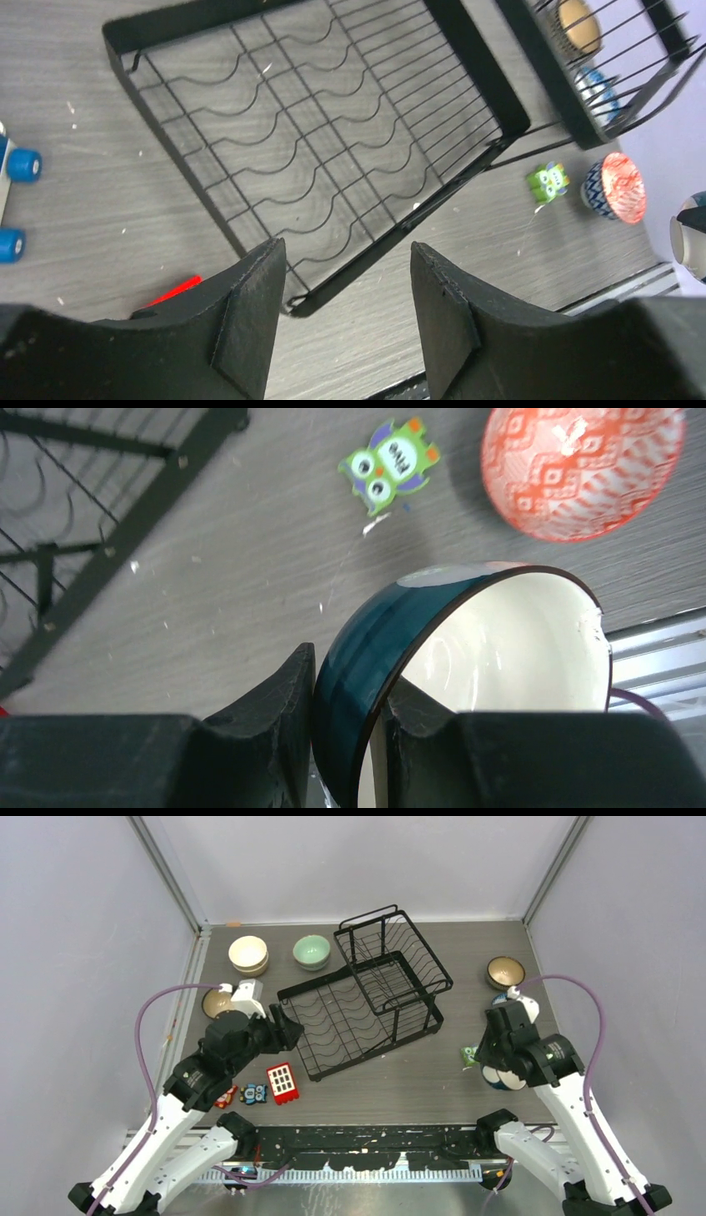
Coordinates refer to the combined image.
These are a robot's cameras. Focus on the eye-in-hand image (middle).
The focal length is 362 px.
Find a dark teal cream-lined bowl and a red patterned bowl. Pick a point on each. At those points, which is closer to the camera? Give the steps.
Dark teal cream-lined bowl: pixel (466, 659), depth ≈ 17.6 cm
Red patterned bowl: pixel (583, 466), depth ≈ 25.7 cm
Depths: 17.6 < 25.7
Closer to the camera: dark teal cream-lined bowl
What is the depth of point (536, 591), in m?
0.154
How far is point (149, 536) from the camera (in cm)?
32.9
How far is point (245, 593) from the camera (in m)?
0.334
